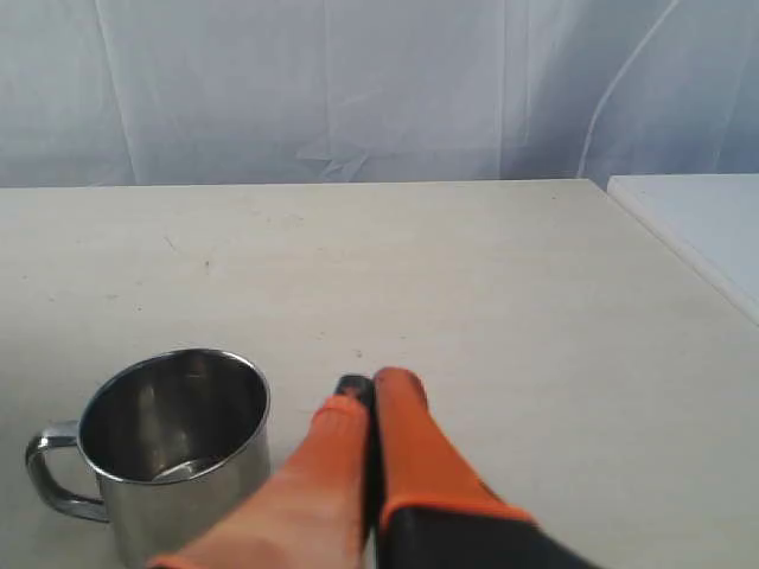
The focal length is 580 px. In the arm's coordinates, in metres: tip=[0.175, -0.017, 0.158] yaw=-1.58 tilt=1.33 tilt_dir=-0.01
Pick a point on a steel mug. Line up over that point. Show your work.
Steel mug: pixel (166, 446)
Going straight down, the gripper lands: below the picture
Offset right in the picture ≈ -0.110 m
Offset up in the picture ≈ 0.128 m
Picture right, in the arm's axes = (cos(yaw), sin(yaw)) = (cos(-1.58), sin(-1.58)) = (-0.009, -1.000)
Picture up, in the arm's axes = (-sin(yaw), cos(yaw)) = (1.000, -0.009)
Move = offset right × picture right + offset up × picture up = -0.110 × (-0.009, -1.000) + 0.128 × (1.000, -0.009) = (0.129, 0.109) m
New position = tip + move = (0.175, -0.017) + (0.129, 0.109) = (0.304, 0.092) m
Length of the move = √(0.129² + 0.109²) = 0.169 m
Already lined up (within 0.02 m)? 0.169 ≥ 0.02, so no
